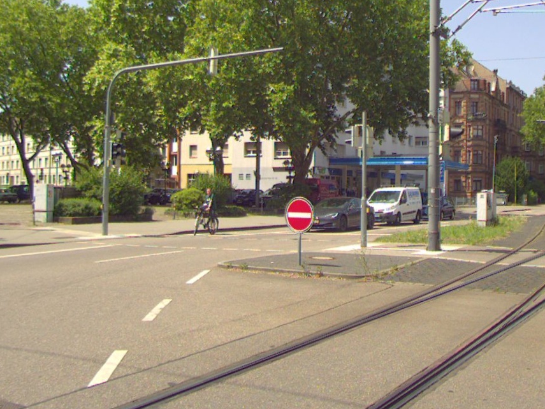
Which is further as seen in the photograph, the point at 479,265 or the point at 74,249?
the point at 74,249

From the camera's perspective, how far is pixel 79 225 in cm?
2261

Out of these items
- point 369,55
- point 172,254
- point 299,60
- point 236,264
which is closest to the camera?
point 236,264

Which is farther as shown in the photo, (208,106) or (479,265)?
(208,106)

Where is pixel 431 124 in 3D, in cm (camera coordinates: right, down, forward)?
(399, -193, 1551)

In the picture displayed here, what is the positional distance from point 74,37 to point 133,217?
32.3 m

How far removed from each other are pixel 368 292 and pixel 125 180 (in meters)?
22.0

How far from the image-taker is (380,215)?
3102 centimetres

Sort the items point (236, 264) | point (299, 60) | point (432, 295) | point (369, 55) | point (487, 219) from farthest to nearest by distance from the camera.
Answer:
point (369, 55), point (299, 60), point (487, 219), point (236, 264), point (432, 295)

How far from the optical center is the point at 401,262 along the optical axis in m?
12.1

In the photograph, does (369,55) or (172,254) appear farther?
(369,55)

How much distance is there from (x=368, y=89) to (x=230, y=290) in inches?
1377

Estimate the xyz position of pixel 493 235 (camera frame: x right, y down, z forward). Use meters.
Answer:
(6.49, 0.88, 18.24)

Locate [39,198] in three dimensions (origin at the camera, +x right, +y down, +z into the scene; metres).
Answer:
(-9.66, -0.25, 26.44)

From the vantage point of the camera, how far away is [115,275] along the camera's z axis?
1054 cm

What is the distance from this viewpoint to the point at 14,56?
5178 cm

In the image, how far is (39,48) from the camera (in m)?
58.6

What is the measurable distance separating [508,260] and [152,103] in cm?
3751

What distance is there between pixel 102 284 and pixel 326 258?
4512 millimetres

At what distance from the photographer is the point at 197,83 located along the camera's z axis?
4094cm

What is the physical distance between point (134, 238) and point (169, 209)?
15.3 m

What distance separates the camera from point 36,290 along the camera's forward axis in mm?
9112

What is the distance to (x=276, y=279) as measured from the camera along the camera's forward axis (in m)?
10.0
